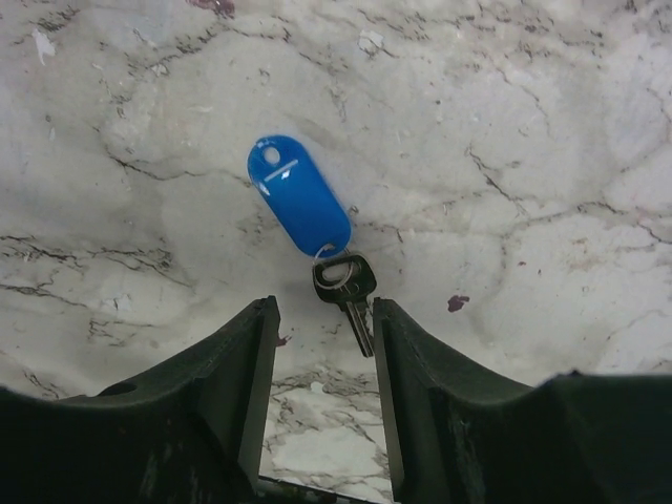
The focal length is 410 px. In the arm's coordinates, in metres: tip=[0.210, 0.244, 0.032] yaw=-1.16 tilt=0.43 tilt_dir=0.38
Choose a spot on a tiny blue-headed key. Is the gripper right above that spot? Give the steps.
Tiny blue-headed key: at (284, 172)
Spot straight below the gripper: (324, 284)
Error right in the picture ≈ -0.013 m
Error up in the picture ≈ 0.046 m
Picture right, in the arm's axes = (cos(yaw), sin(yaw)) = (cos(-1.16), sin(-1.16)) = (0.399, -0.917)
Picture up, in the arm's axes = (-sin(yaw), cos(yaw)) = (0.917, 0.399)
Move = error right × picture right + error up × picture up = -0.013 × (0.399, -0.917) + 0.046 × (0.917, 0.399) = (0.037, 0.030) m
Target = tip + move = (0.210, 0.244) + (0.037, 0.030) = (0.247, 0.274) m
Length of the move = √(0.037² + 0.030²) = 0.048 m
Lined up (within 0.02 m)? 0.048 ≥ 0.02, so no
